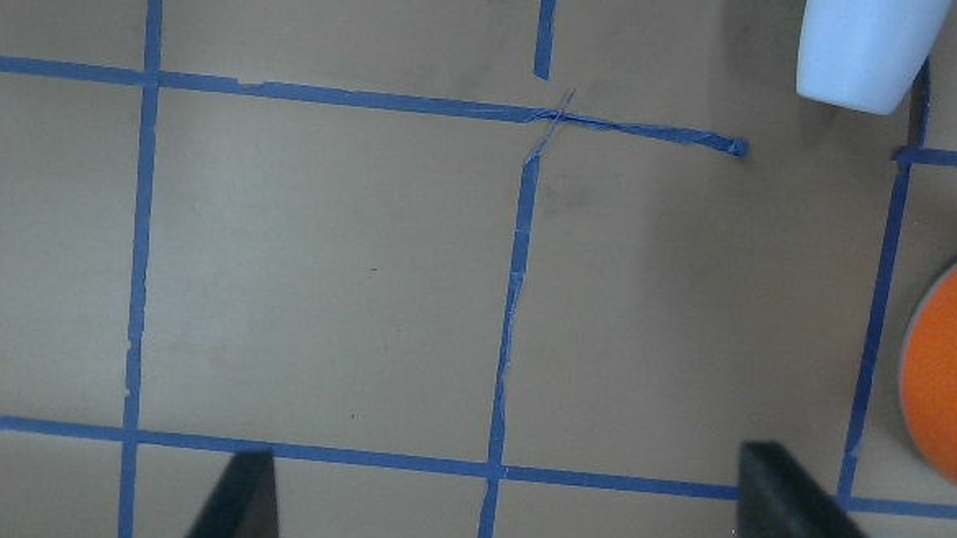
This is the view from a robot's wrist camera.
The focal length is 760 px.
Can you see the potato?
No.
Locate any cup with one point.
(874, 9)
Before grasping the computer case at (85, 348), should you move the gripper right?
I can't tell, because I don't see any computer case.
